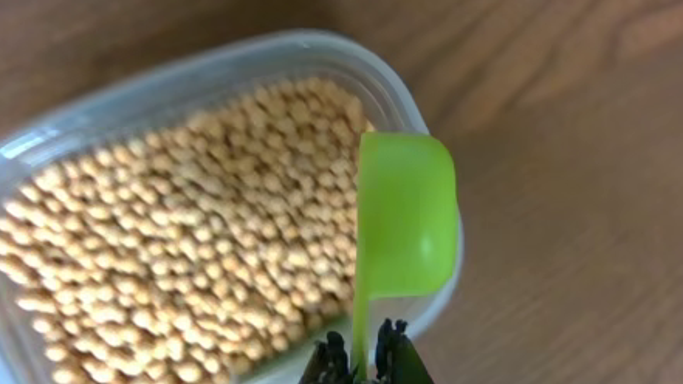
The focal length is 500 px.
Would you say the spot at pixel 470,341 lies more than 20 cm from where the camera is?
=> yes
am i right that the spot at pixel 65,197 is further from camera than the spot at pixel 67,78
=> no
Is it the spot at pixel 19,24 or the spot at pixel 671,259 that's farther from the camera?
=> spot at pixel 671,259
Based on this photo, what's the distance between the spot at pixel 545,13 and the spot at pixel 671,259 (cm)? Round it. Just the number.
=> 16
